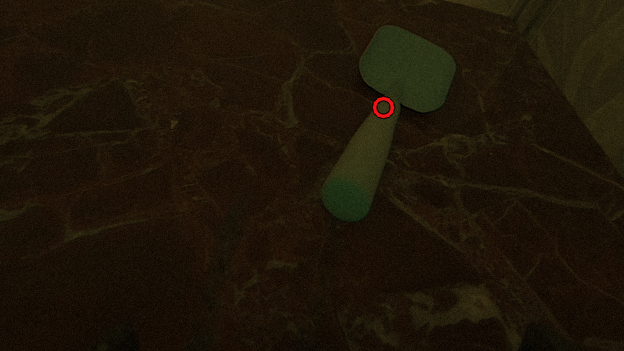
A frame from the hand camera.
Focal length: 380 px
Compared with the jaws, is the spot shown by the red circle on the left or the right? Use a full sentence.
In the photo, the spot shown by the red circle is found to the right of the gripper.

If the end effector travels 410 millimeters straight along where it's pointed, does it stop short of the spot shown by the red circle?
No

